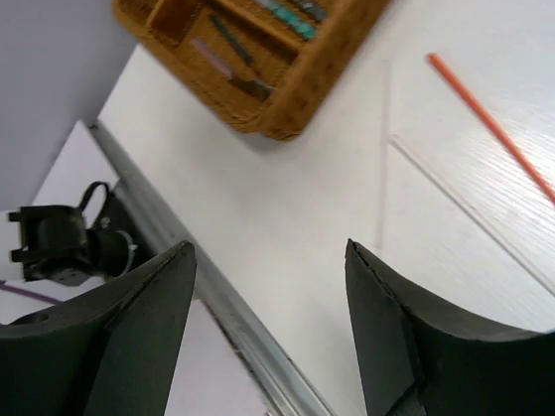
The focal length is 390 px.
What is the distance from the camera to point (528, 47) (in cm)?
31.1

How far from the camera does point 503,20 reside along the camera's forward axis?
32.6 cm

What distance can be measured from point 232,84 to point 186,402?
38.1cm

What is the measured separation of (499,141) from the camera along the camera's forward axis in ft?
1.023

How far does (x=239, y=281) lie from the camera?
1.443ft

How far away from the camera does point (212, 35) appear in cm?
52.8

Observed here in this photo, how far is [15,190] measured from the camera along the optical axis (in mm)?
714

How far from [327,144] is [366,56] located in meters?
0.099

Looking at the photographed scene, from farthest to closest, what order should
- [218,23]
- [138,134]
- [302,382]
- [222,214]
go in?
[138,134], [218,23], [222,214], [302,382]

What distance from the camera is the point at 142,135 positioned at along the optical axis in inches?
23.28

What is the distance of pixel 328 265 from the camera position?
0.381m

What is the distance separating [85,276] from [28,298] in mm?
322

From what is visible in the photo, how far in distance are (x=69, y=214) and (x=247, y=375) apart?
272 millimetres

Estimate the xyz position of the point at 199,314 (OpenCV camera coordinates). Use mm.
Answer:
(-92, 125, 460)

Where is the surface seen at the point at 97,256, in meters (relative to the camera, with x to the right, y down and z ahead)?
(-0.222, 0.060, 0.483)

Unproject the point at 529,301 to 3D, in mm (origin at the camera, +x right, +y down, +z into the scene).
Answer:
(188, 69, 282)

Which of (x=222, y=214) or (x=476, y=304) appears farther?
(x=222, y=214)

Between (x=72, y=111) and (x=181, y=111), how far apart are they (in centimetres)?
26.8

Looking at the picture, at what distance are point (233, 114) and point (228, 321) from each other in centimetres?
22.8

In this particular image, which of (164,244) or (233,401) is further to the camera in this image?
(164,244)

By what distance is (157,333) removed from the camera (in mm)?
107

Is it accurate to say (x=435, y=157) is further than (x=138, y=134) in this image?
No

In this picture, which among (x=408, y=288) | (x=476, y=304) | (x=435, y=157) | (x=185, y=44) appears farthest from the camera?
(x=185, y=44)
